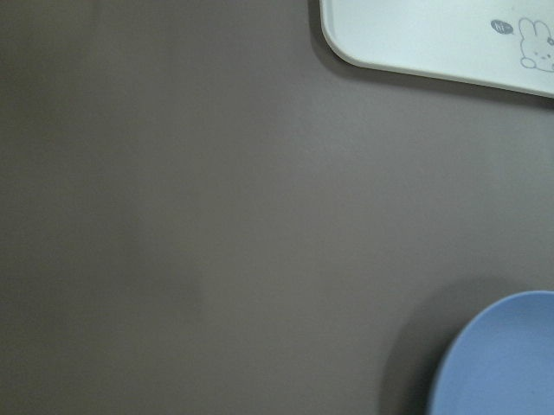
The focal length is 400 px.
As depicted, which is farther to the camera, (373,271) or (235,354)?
(373,271)

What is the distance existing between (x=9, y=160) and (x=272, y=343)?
0.23 m

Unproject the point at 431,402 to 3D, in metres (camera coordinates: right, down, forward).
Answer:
(0.111, 0.138, 0.288)

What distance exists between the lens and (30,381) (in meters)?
0.25

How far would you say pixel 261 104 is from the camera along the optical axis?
0.34 metres

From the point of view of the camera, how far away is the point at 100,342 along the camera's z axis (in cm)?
26.1

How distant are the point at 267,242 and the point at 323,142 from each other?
9.9cm

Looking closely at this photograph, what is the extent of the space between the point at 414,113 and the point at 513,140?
10.4 cm

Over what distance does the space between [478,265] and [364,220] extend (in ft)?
0.34

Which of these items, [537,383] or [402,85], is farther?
[402,85]

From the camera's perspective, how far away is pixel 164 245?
28.6 centimetres

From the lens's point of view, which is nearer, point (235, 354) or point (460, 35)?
point (235, 354)

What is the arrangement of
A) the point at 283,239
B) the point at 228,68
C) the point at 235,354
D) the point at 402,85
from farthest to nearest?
the point at 402,85 > the point at 228,68 > the point at 283,239 > the point at 235,354

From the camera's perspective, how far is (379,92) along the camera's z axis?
363 millimetres

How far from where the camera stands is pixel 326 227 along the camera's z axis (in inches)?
12.36

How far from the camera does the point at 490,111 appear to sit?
0.38 meters

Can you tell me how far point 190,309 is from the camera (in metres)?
0.28

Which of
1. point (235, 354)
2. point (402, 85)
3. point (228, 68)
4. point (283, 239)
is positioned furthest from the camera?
point (402, 85)

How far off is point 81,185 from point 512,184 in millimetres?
361

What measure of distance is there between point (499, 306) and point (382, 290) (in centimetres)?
8.8

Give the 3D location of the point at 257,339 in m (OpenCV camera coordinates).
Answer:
(-0.014, 0.090, 0.280)

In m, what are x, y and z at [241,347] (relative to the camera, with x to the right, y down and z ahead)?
(-0.024, 0.094, 0.276)

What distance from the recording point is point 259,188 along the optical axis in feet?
1.02
